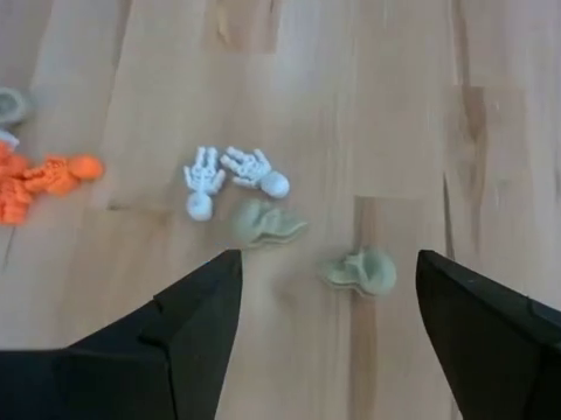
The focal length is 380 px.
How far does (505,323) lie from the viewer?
66mm

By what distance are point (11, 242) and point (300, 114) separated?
156mm

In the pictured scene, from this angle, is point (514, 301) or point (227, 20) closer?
point (514, 301)

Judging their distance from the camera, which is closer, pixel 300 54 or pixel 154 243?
pixel 154 243

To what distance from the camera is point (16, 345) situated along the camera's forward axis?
0.178m

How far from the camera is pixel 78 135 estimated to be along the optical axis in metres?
0.203

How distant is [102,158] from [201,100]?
0.192ft

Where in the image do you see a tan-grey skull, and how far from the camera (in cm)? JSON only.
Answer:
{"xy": [361, 272], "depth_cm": 17.4}

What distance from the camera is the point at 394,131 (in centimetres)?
19.1

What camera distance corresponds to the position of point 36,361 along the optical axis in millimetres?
36

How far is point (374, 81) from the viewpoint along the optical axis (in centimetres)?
19.9

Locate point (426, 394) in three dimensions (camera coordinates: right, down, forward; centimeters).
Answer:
(6.2, 7.9, 15.9)

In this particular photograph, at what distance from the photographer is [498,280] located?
168mm

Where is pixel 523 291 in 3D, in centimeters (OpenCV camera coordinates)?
(11.0, 3.7, 16.6)

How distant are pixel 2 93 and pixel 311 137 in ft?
0.509

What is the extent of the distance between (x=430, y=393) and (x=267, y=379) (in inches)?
2.76

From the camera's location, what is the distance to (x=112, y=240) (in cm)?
18.7
